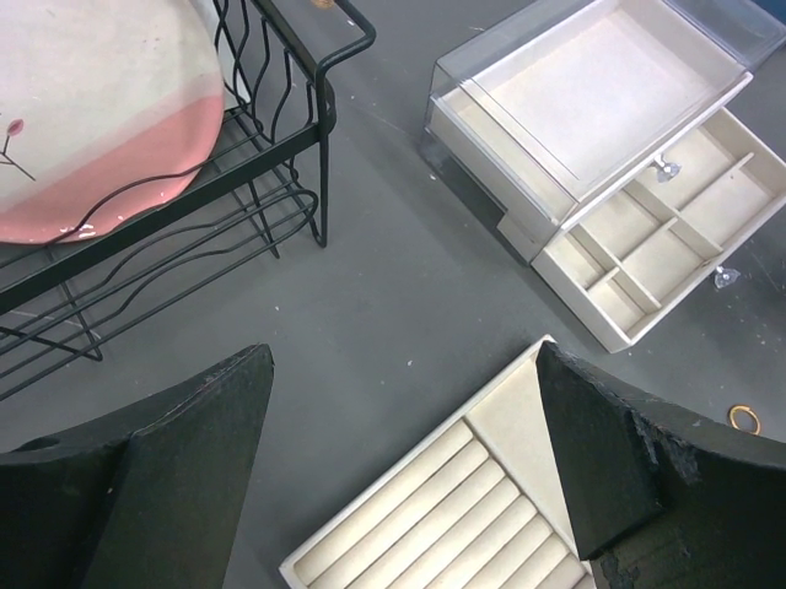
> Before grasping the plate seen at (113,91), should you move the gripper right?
No
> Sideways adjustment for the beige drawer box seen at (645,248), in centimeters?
Right 20.0 cm
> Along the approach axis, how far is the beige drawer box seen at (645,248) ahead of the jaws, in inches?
8.0 in
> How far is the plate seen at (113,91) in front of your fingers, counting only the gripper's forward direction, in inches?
8.4 in
